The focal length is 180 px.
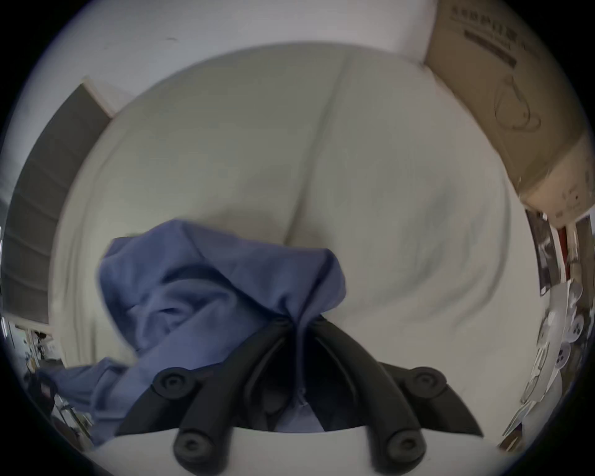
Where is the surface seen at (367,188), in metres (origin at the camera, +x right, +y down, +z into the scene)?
(0.080, -0.057, 0.188)

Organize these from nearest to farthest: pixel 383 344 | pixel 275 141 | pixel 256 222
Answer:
pixel 383 344 < pixel 256 222 < pixel 275 141

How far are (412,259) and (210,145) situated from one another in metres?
0.321

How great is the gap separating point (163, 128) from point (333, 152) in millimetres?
403

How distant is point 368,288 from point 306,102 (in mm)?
302

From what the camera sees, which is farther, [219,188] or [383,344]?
[219,188]

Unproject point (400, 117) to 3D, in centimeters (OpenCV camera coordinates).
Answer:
(17.6, -20.7, 22.1)

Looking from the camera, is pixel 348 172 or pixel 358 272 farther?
pixel 348 172

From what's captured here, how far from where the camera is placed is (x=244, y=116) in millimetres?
248

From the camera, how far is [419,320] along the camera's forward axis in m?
0.141

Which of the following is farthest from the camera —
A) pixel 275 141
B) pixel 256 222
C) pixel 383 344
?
pixel 275 141

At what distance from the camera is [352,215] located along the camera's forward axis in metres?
0.181

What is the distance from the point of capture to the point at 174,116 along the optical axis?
0.291m

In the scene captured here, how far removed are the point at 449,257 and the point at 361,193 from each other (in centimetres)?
13.2

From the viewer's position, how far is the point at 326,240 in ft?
0.577

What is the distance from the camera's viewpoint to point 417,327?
0.139m

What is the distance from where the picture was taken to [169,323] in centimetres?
12.8

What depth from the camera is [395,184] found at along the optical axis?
186 mm

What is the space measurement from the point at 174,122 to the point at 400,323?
21.32 inches

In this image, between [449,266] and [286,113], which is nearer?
[449,266]

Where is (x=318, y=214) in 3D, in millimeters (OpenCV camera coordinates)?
(22, -25, 185)

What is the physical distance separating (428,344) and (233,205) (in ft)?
0.903

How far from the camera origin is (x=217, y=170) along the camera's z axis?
21.8cm
